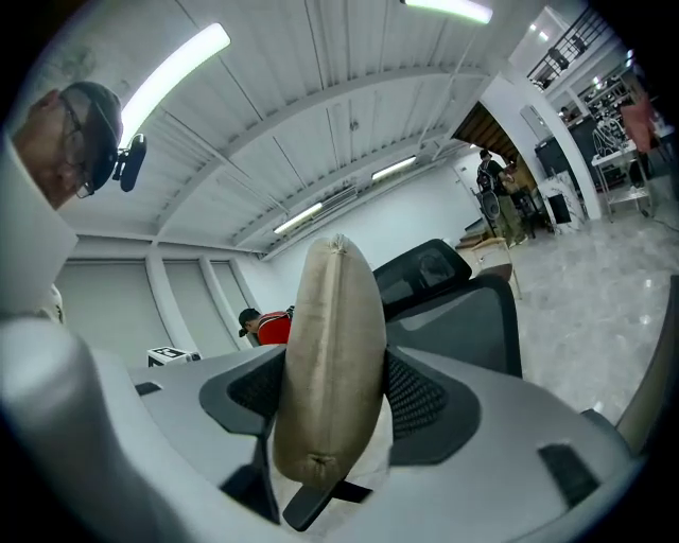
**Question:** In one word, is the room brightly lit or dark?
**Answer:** Bright

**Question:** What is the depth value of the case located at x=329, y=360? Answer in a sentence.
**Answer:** As far as I can tell, the case located at x=329, y=360 is 0.08 meters from the camera.

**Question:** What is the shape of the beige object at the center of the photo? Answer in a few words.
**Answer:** Long oval with tapered ends

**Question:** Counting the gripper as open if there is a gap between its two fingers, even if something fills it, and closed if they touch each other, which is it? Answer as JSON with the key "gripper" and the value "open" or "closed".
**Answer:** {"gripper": "open"}

